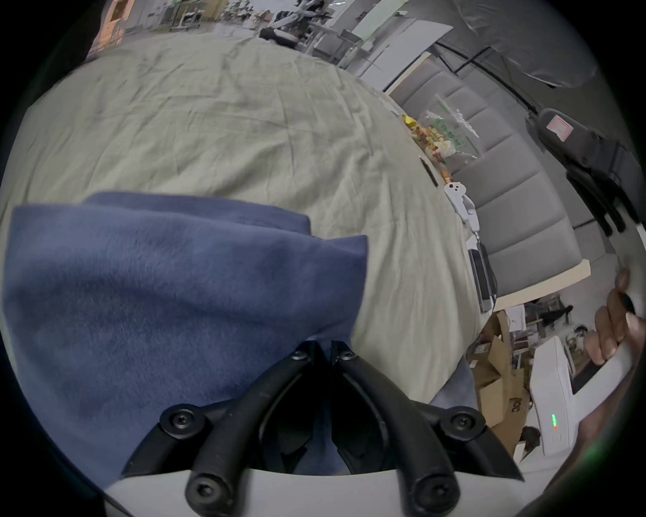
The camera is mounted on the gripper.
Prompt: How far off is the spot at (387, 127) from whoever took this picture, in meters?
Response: 0.416 meters.

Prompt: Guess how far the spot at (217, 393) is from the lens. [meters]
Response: Estimated at 0.080 meters.

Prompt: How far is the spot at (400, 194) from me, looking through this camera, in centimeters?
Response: 28.4 centimeters or so.

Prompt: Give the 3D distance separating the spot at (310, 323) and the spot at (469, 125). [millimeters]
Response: It's about 632 millimeters.

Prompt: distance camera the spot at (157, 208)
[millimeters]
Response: 95 millimeters from the camera.

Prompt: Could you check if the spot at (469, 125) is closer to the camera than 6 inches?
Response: No

